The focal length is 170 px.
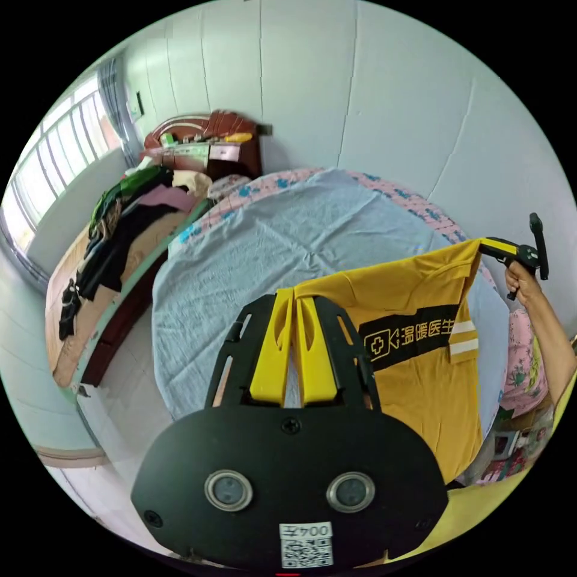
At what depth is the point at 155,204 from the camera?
98.1 cm

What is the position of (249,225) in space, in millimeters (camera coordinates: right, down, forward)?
(-141, -237, 554)

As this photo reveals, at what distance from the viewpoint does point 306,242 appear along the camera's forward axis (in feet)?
1.738

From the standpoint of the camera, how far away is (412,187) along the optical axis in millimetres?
775

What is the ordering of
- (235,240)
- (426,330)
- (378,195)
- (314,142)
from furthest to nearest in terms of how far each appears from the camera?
(314,142)
(378,195)
(235,240)
(426,330)

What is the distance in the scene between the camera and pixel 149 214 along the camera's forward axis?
977 mm

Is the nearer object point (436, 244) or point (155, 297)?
point (155, 297)

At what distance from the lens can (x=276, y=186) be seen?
0.705 m

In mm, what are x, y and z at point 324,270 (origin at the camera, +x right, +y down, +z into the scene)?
(98, -65, 479)

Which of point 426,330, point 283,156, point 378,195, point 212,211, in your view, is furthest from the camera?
point 283,156

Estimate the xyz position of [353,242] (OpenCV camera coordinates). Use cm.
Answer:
(21.6, -17.3, 54.0)

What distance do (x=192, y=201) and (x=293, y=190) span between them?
1079mm

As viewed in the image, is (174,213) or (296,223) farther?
(174,213)

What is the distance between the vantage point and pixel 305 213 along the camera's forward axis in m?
0.601

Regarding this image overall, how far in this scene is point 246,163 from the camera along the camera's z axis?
111.0cm

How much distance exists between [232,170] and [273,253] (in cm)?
126.0

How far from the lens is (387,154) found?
2.344 feet

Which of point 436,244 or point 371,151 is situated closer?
point 436,244

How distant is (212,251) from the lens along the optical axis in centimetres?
50.2

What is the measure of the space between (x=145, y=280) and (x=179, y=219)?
62.1cm

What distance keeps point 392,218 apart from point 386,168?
0.510 meters

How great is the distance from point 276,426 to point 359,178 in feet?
3.625

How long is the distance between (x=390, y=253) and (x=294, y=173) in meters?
0.649
